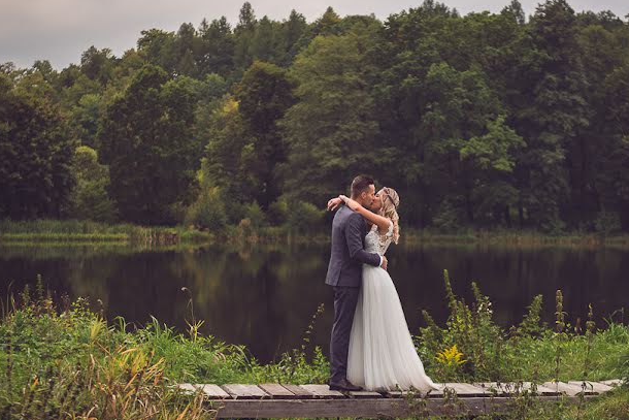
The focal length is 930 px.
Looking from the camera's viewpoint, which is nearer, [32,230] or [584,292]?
[584,292]

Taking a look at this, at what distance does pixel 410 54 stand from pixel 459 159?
746 centimetres

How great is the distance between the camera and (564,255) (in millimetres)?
46904

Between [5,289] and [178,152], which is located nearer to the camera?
[5,289]

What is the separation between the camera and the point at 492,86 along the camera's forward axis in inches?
2441

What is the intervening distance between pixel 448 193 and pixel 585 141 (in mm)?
10238

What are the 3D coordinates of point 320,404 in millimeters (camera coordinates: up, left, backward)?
(-1734, -51, -8349)

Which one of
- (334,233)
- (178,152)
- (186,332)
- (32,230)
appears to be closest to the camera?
(334,233)

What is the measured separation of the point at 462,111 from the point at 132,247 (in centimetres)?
2273

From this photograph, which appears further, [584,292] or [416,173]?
[416,173]

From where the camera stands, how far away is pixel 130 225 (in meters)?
55.3

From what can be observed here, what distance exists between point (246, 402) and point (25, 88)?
5412 centimetres

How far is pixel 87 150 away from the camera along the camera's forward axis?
65101 mm

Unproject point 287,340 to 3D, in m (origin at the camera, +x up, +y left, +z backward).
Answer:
(-2.58, 0.54, -18.51)

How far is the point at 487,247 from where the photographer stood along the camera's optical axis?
5415 centimetres

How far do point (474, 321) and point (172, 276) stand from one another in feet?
65.6

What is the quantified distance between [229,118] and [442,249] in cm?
2254

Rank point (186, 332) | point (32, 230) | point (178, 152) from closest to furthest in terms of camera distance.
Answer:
point (186, 332) < point (32, 230) < point (178, 152)

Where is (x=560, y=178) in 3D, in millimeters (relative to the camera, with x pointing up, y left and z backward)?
(2019, -15528, -58568)

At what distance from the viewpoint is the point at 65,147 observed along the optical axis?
56.0 meters

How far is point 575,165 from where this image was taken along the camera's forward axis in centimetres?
6272

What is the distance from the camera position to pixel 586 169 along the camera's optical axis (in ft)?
205

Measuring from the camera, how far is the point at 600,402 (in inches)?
344
